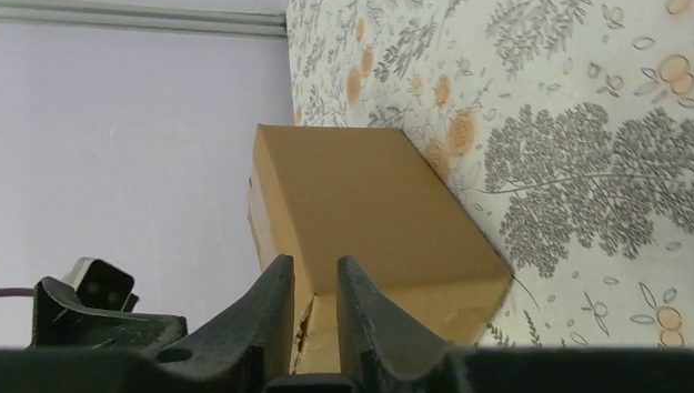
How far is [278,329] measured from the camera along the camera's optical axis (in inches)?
3.69

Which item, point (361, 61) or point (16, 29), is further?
point (16, 29)

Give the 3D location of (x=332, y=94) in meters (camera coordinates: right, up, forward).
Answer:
(-0.018, 0.118, 0.561)

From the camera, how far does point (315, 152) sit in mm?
344

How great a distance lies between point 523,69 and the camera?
0.869ft

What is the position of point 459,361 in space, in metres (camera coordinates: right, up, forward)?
(0.008, -0.011, 0.033)

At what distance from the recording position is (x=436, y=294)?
10.27 inches

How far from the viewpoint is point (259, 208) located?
13.78 inches

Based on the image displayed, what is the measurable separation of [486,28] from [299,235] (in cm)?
16.7

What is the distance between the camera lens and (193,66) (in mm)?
802

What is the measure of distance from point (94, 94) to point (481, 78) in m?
0.658

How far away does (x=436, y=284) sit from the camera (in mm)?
259

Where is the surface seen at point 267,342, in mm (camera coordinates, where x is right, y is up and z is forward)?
(-14, -25, 82)

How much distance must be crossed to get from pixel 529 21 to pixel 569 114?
0.059 metres

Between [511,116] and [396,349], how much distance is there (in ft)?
0.742

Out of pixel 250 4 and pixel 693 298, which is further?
pixel 250 4

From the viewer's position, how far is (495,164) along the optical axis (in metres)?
0.289

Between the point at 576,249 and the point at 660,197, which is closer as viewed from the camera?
the point at 660,197

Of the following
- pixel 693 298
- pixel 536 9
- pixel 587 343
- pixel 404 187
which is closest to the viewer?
pixel 693 298

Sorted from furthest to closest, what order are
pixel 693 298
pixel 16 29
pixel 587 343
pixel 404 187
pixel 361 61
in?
pixel 16 29 → pixel 361 61 → pixel 404 187 → pixel 587 343 → pixel 693 298

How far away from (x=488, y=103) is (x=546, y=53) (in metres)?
0.051

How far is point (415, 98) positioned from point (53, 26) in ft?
2.168

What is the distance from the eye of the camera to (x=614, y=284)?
0.214 metres
